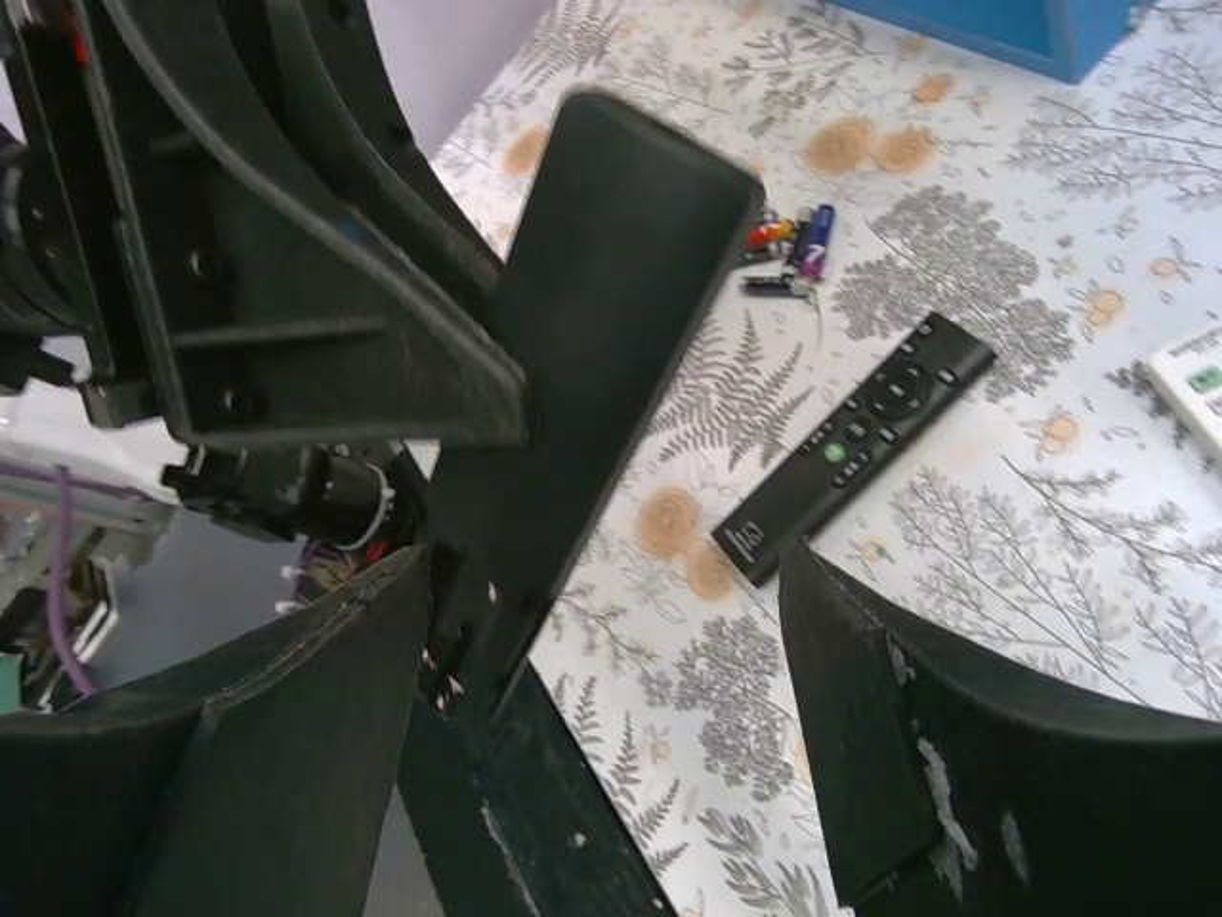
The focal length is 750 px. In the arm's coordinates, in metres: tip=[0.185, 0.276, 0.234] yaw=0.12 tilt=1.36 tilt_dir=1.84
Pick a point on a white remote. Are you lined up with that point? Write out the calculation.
White remote: pixel (1186, 371)
Where the gripper would land if lowered vertically: (908, 700)
Offset right in the picture ~ 0.124 m
Offset up in the picture ~ 0.105 m
Picture right, in the arm's axes = (cos(yaw), sin(yaw)) = (cos(0.12), sin(0.12)) = (0.993, 0.120)
Picture up, in the arm's axes = (-sin(yaw), cos(yaw)) = (-0.120, 0.993)
Move = offset right * picture right + offset up * picture up = 0.124 * (0.993, 0.120) + 0.105 * (-0.120, 0.993) = (0.111, 0.119) m
Goal = tip + move = (0.185, 0.276) + (0.111, 0.119) = (0.296, 0.395) m
Length of the move = sqrt(0.111**2 + 0.119**2) = 0.163 m
Lined up (within 0.02 m)? 0.163 >= 0.02, so no
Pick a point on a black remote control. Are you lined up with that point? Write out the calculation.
Black remote control: pixel (940, 358)
Where the gripper would land if lowered vertically: (908, 700)
Offset right in the picture ~ 0.043 m
Offset up in the picture ~ 0.144 m
Picture right, in the arm's axes = (cos(yaw), sin(yaw)) = (cos(0.12), sin(0.12)) = (0.993, 0.120)
Picture up, in the arm's axes = (-sin(yaw), cos(yaw)) = (-0.120, 0.993)
Move = offset right * picture right + offset up * picture up = 0.043 * (0.993, 0.120) + 0.144 * (-0.120, 0.993) = (0.025, 0.148) m
Goal = tip + move = (0.185, 0.276) + (0.025, 0.148) = (0.210, 0.424) m
Length of the move = sqrt(0.025**2 + 0.148**2) = 0.150 m
Lined up (within 0.02 m)? 0.150 >= 0.02, so no
